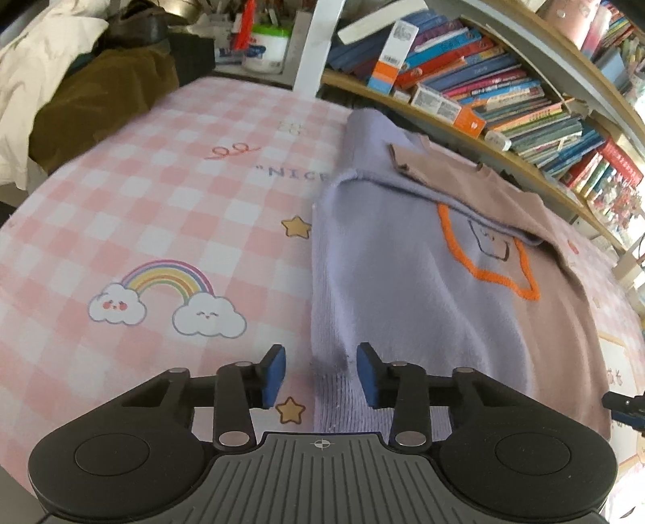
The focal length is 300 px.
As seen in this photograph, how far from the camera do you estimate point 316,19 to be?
1.108 ft

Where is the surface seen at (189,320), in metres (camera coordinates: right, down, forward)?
(-0.079, 0.025, 0.165)

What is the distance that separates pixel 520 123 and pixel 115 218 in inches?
27.11

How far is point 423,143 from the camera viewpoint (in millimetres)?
411

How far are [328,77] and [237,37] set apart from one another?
18.1 cm

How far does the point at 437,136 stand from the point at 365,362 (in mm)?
701

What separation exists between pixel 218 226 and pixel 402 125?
1.789 ft

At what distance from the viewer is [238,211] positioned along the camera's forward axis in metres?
0.231

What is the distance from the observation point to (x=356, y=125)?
34.3 centimetres

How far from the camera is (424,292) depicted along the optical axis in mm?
215

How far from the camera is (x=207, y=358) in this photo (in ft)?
0.509

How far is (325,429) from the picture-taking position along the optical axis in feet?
0.443

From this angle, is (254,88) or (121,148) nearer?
(121,148)

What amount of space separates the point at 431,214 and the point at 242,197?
0.185 m

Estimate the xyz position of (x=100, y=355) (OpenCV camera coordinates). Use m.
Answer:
(-0.127, 0.044, 0.133)

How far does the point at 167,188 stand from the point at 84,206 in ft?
0.258

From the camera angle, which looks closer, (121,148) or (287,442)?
(287,442)

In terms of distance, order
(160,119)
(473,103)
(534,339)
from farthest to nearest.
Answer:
(473,103), (160,119), (534,339)

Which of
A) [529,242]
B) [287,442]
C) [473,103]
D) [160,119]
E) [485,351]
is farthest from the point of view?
[473,103]

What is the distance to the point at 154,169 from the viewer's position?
23.5 cm

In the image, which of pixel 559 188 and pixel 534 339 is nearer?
pixel 534 339

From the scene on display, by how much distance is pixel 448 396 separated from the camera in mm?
87

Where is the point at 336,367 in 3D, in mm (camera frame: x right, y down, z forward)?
(7, 47, 155)
